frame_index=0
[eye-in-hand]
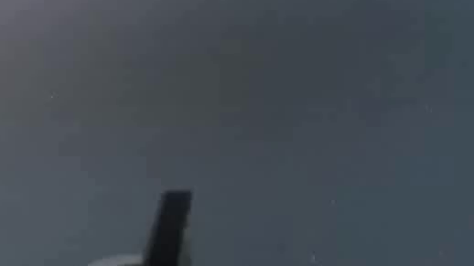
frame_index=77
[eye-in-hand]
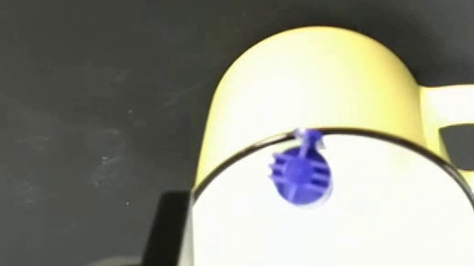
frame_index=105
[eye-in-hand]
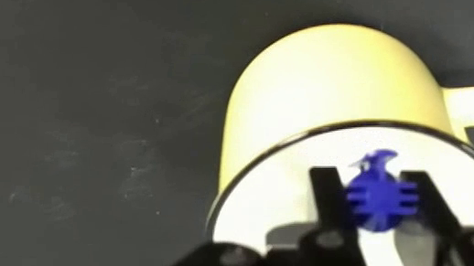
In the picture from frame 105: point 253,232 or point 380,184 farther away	Point 253,232
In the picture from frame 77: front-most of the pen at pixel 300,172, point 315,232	The pen at pixel 300,172
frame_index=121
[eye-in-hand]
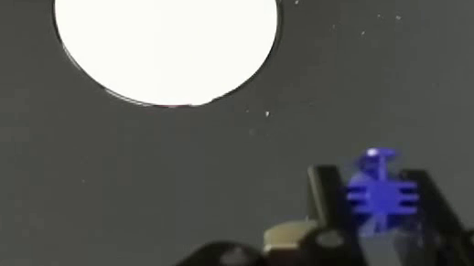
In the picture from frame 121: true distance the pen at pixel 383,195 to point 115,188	34.6 centimetres
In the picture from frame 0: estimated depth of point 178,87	52.4 centimetres
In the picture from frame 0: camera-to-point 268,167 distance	55.5 centimetres
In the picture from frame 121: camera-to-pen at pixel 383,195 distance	15.4 centimetres
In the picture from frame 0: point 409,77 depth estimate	51.5 centimetres
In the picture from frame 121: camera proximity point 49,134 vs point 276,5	Point 276,5
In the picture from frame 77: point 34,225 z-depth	32.1 centimetres
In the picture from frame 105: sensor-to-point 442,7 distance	25.5 centimetres
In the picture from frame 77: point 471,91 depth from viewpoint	25.1 centimetres
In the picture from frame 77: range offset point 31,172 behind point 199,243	9.7 centimetres
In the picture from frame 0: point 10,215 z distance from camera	58.4 centimetres
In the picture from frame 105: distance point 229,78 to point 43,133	8.4 centimetres
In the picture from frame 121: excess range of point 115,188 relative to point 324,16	9.7 centimetres
